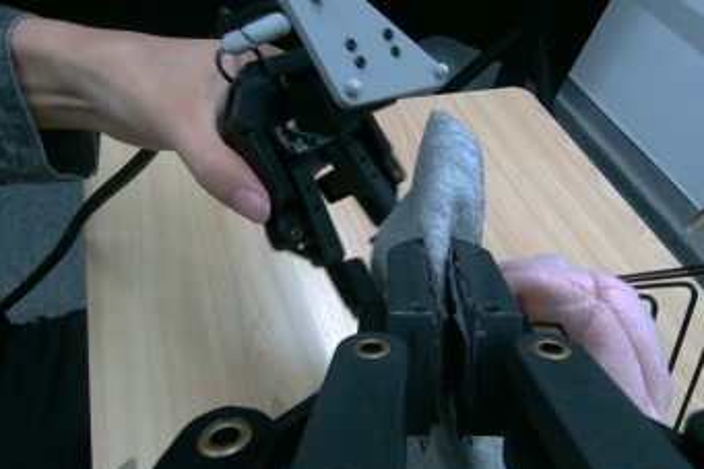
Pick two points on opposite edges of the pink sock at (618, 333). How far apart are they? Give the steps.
Actual size ~ 9.2 cm
Endpoints: (529, 260), (670, 377)
Apparent size = sqrt((670 - 529)**2 + (377 - 260)**2) = 183 px
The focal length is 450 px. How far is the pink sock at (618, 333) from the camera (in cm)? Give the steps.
Depth = focal length * actual size / apparent size = 450 * 9.2 / 183 = 22.6 cm
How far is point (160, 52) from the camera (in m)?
0.210
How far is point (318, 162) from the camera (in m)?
0.234
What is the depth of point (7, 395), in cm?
35.8
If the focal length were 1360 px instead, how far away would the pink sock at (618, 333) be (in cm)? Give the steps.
Depth = focal length * actual size / apparent size = 1360 * 9.2 / 183 = 68.4 cm
